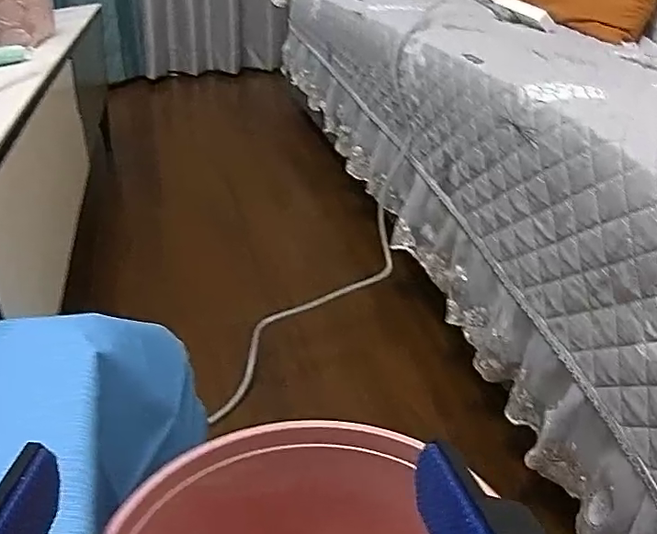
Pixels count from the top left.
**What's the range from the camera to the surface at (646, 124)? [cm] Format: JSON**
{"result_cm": 51}

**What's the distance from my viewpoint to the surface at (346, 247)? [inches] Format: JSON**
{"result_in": 43}

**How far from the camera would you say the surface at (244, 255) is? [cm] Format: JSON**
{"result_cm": 105}

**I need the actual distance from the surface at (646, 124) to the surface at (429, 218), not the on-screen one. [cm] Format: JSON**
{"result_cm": 38}

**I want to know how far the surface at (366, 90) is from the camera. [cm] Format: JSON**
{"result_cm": 102}

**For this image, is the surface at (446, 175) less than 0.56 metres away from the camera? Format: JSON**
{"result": false}

